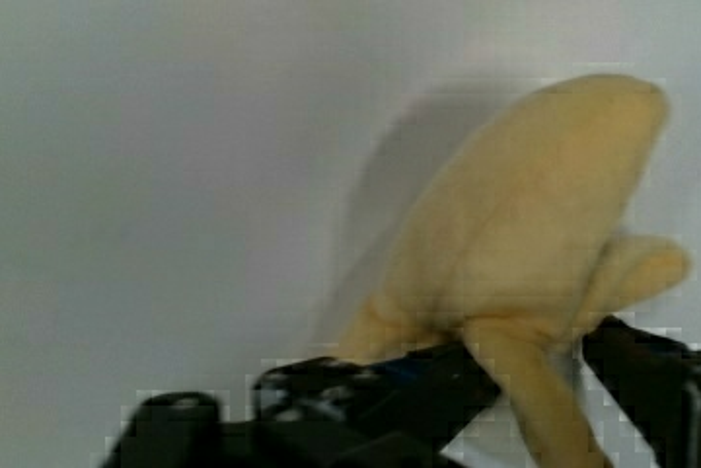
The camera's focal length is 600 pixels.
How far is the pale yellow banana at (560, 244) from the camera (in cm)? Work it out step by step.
Physical size: about 7.8 cm
Opposite edges: (490, 374), (648, 82)
Size in pixels = sqrt((648 - 490)^2 + (374 - 82)^2) = 332 px
Depth = focal length * physical size / size in pixels = 600 * 7.8 / 332 = 14.1 cm
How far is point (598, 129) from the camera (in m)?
0.138
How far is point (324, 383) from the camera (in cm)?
11.5
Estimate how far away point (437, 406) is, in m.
0.122
